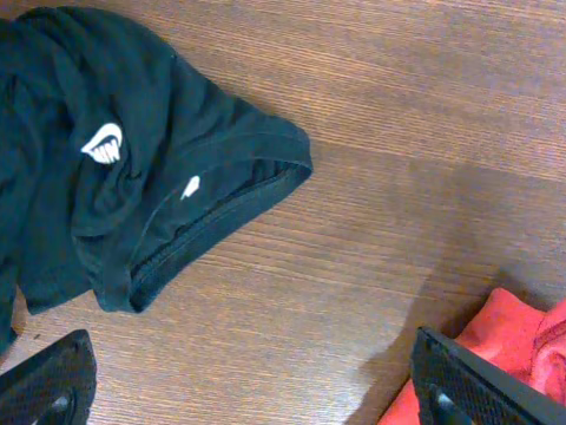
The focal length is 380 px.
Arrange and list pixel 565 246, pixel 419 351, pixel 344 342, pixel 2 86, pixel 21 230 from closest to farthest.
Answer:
1. pixel 419 351
2. pixel 2 86
3. pixel 21 230
4. pixel 344 342
5. pixel 565 246

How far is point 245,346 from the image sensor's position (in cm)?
28.1

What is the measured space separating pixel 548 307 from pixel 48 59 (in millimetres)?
399

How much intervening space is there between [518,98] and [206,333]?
29.8 centimetres

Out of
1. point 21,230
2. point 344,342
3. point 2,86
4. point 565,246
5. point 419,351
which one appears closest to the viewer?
point 419,351

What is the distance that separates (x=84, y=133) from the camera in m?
0.239

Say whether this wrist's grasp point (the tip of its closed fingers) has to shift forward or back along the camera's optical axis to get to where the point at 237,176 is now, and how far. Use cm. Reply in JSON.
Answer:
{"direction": "forward", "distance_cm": 16.9}

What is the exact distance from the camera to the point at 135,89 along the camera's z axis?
0.238 meters

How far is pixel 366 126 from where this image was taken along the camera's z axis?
11.53 inches

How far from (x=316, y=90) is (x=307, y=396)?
22.8 centimetres

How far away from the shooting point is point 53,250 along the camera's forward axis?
25.7 centimetres

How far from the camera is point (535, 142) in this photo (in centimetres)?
30.9

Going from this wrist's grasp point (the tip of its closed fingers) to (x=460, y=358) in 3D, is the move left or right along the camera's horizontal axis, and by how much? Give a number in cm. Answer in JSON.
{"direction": "right", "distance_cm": 4.3}

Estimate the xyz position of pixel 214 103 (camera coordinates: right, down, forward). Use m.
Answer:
(-0.047, -0.073, 0.254)

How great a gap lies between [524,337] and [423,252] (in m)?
0.082

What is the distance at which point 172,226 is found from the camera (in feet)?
0.855

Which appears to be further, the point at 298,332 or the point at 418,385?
the point at 298,332

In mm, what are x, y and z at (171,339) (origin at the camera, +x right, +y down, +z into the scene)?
(-82, 93, 275)

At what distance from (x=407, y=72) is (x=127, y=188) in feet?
0.728

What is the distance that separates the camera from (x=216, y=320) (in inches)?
10.97

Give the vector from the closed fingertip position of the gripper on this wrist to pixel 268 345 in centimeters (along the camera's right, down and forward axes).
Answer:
(-0.4, 6.4, 18.9)

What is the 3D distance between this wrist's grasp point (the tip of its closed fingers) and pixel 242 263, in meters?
0.188

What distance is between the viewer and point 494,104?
12.02 inches

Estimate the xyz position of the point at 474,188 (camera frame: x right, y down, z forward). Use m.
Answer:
(0.146, -0.019, 0.303)

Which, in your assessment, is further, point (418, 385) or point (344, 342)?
point (344, 342)

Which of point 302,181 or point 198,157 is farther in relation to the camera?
point 302,181

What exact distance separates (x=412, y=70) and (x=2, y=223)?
1.025ft
